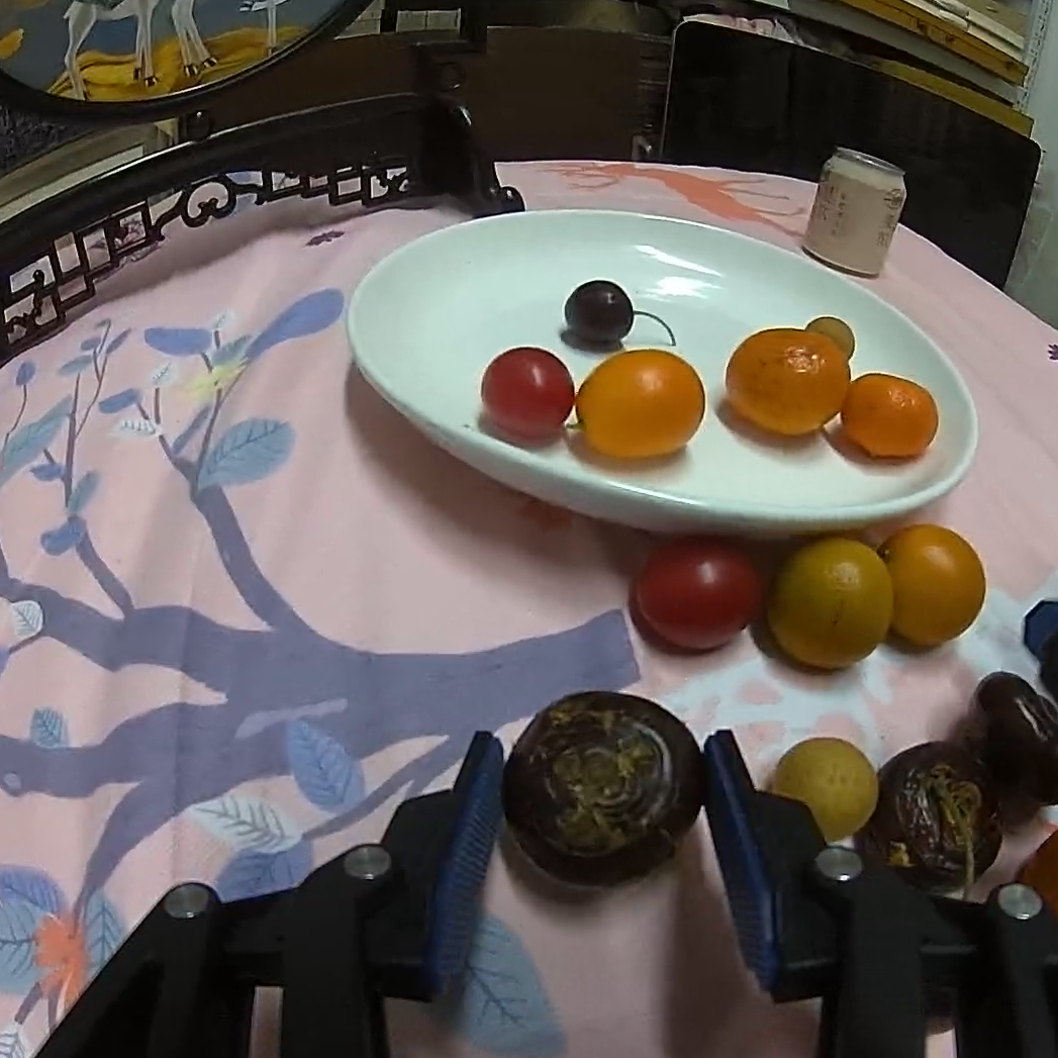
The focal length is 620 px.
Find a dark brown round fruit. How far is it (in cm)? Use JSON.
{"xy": [601, 801], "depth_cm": 10.8}
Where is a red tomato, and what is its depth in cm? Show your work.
Location: (697, 594)
Edges: (631, 586), (762, 608)
Size in the image = √((762 - 631)² + (608 - 586)²) = 133 px
Actual size ≈ 3.5 cm
Distance from the camera = focal length × actual size / size in the image = 620 × 3.5 / 133 = 16.3 cm
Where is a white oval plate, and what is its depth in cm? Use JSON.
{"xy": [480, 271], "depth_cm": 27.0}
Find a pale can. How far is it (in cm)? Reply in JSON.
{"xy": [854, 212], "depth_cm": 35.3}
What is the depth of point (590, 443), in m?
0.19
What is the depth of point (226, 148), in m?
0.25
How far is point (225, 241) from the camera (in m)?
0.32
